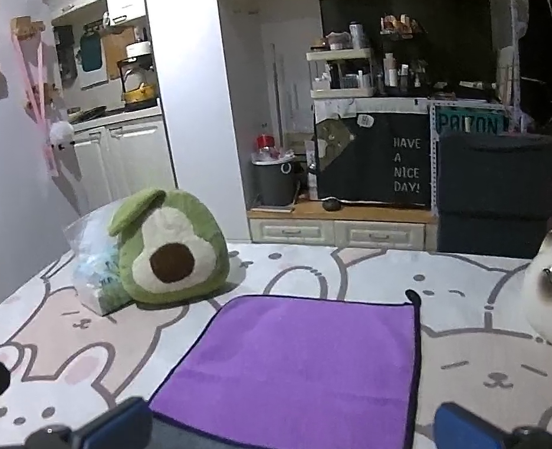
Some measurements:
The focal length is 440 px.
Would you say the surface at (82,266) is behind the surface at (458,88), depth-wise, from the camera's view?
no
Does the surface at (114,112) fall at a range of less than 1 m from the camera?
no
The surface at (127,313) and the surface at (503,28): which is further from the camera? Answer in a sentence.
I'd go with the surface at (503,28).
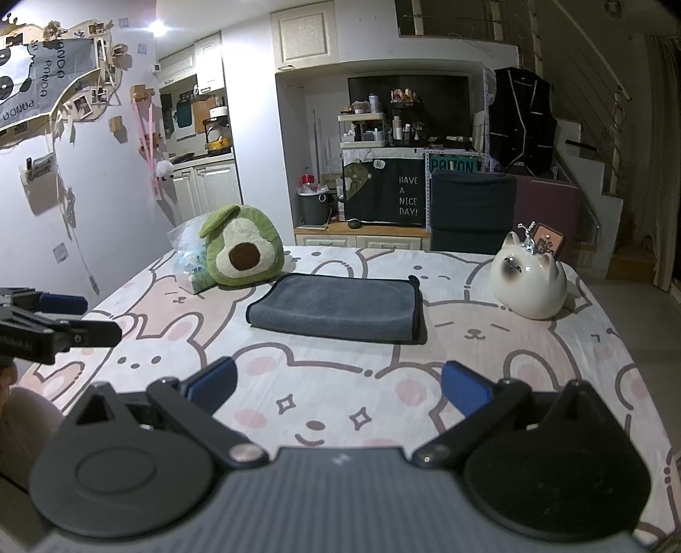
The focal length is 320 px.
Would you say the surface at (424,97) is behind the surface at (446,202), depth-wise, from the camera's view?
yes
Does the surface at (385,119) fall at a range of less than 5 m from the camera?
yes
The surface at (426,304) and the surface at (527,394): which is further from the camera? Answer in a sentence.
I'd go with the surface at (426,304).
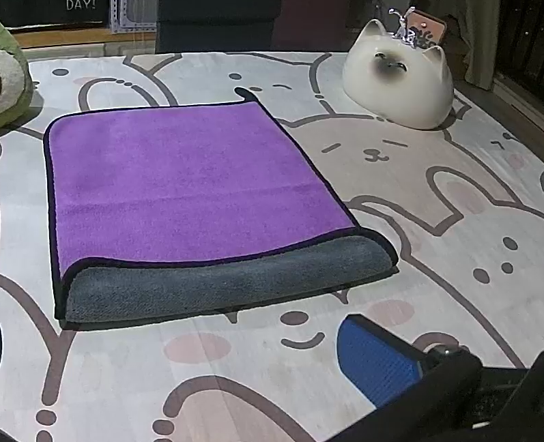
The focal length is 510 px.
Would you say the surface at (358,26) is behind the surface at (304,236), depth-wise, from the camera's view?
yes
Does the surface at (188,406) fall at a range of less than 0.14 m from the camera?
no
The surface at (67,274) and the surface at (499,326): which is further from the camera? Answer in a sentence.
I'd go with the surface at (499,326).
